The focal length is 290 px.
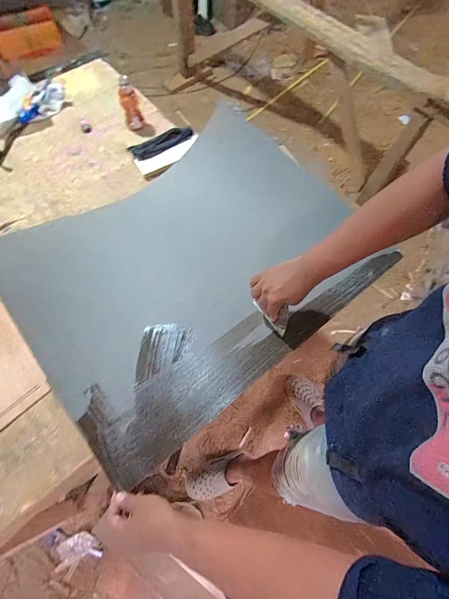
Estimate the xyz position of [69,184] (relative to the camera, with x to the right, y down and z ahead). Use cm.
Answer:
(-46.8, -34.9, 88.3)

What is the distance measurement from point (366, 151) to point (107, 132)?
1904 mm

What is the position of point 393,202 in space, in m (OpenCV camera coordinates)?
(0.250, -0.142, 0.430)

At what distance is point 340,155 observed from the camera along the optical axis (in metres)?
2.043

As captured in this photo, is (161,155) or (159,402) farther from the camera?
(161,155)

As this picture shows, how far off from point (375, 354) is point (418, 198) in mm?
279

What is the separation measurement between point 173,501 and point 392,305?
1.385 meters

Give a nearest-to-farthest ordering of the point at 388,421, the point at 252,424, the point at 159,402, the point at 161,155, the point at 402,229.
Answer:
the point at 402,229, the point at 388,421, the point at 159,402, the point at 161,155, the point at 252,424

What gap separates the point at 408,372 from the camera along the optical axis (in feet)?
1.659

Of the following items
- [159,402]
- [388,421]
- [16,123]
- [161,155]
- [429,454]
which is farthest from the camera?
[16,123]

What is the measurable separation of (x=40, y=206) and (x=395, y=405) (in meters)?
1.007

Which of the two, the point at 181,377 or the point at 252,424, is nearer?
the point at 181,377

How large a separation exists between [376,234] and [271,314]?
0.266 metres

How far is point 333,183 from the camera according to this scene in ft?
6.569

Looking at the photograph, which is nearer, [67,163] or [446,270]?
[67,163]

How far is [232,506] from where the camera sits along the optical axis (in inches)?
45.89

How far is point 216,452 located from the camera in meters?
1.238

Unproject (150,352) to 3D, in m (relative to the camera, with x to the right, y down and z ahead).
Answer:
(-0.160, 0.114, 0.632)

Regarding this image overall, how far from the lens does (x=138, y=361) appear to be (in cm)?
62.2

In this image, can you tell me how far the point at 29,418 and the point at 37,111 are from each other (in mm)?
1012

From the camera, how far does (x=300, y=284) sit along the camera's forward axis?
1.739 feet

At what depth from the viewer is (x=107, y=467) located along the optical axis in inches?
21.16

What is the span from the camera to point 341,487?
1.670 ft
